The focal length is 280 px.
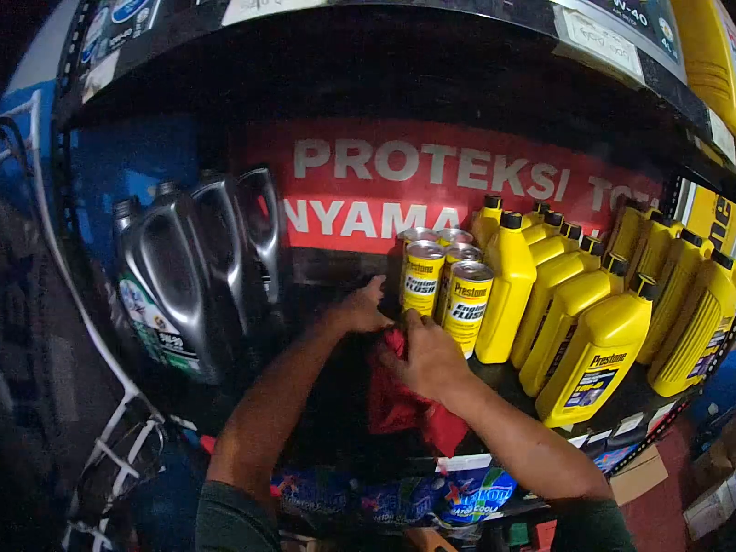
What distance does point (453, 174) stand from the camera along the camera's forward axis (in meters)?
0.530

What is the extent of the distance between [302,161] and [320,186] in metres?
0.065

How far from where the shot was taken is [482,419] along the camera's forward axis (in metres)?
0.282

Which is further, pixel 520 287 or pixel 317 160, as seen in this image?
pixel 317 160

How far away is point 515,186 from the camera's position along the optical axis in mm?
511

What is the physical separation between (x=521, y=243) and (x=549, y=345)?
15.5 cm

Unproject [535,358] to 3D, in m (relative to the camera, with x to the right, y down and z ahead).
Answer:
(0.244, 0.123, 0.352)

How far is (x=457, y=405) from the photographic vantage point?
302mm

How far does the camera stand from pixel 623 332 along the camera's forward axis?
21.7 cm

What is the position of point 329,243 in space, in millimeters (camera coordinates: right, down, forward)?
(-85, -72, 613)

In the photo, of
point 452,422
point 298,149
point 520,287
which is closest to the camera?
point 452,422

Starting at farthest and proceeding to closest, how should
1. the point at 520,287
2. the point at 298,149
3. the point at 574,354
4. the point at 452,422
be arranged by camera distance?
the point at 298,149 → the point at 520,287 → the point at 452,422 → the point at 574,354

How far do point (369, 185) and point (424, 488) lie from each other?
0.616 meters

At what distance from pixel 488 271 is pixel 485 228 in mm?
94

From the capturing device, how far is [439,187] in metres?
0.544

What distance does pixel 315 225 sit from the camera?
59.8 centimetres

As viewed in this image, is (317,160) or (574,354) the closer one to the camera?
(574,354)

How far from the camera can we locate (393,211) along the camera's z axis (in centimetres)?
57.2

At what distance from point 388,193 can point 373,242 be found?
4.36 inches

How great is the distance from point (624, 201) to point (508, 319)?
0.470m

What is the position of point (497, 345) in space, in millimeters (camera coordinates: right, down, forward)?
(202, 110, 401)

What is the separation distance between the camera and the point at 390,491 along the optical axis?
43.9cm

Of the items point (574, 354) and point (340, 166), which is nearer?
point (574, 354)
